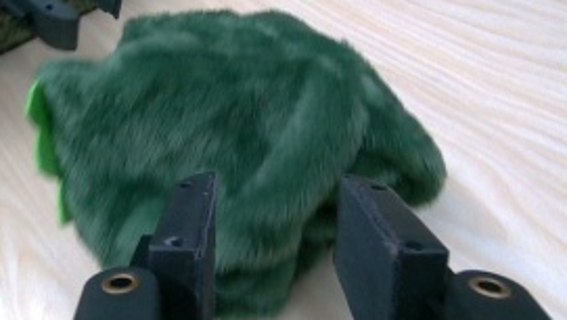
Q: How much further away from here is the fur seen at (239, 122) than the point at (339, 266)?
A: 5.9cm
Q: How far from the camera would you say the point at (122, 90) is?
A: 16.5cm
Q: How far away does the point at (1, 65) sit from the point where this was shot?
A: 33.1cm
Q: Tell me the distance from the viewpoint to the point at (417, 224).
A: 8.5cm
Q: In this picture, how far from the camera is the point at (293, 245)?
A: 16.6cm
Q: Could you estimate how far the point at (93, 164) is from the camera?
A: 16.7cm
Q: Find the depth of the point at (141, 164).
A: 16.8cm
Q: Determine the distance from the point at (417, 224) to the fur seen at (239, 122).
A: 9.7cm
